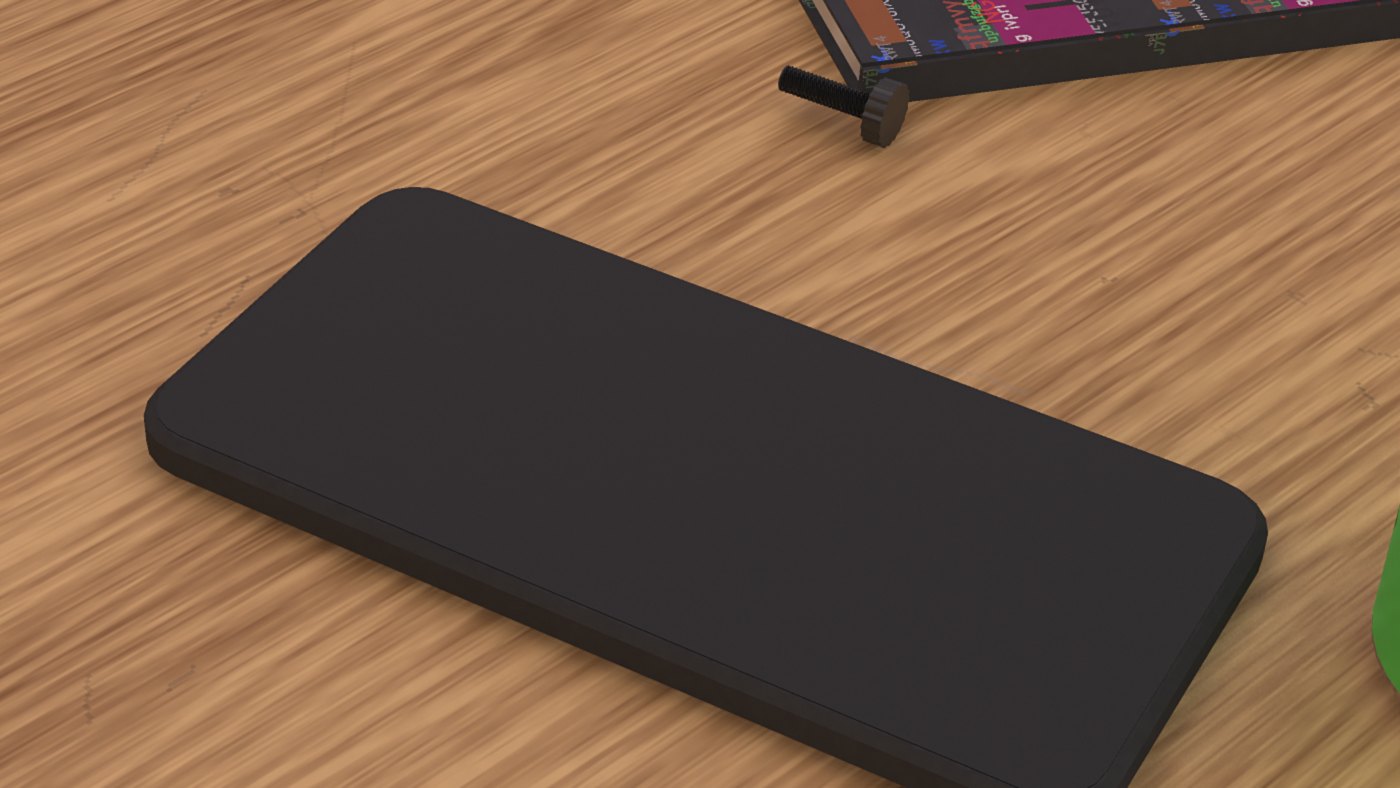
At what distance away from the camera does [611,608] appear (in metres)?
0.43

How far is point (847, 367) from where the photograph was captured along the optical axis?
1.553ft

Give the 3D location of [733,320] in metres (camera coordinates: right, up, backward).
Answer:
(0.005, 0.012, -0.481)

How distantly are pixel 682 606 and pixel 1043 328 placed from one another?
98 millimetres

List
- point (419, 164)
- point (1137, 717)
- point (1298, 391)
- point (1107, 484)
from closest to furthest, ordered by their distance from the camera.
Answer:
1. point (1137, 717)
2. point (1107, 484)
3. point (1298, 391)
4. point (419, 164)

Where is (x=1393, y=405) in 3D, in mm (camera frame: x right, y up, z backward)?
(112, -2, -485)

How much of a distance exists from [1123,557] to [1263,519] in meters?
0.03

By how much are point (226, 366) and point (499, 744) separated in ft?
0.28

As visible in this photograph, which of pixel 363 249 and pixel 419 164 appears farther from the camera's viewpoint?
pixel 419 164

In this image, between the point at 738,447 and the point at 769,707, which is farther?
the point at 738,447

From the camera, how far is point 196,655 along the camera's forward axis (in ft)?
1.41

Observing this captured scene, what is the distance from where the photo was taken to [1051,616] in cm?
43.2

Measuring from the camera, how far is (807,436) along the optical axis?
1.509ft

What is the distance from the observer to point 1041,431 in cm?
46.3

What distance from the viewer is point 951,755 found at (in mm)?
410

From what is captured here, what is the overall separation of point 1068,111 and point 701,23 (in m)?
0.07

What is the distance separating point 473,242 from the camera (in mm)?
494

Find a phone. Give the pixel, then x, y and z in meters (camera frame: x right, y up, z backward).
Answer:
(719, 497), at (0.003, -0.015, -0.448)
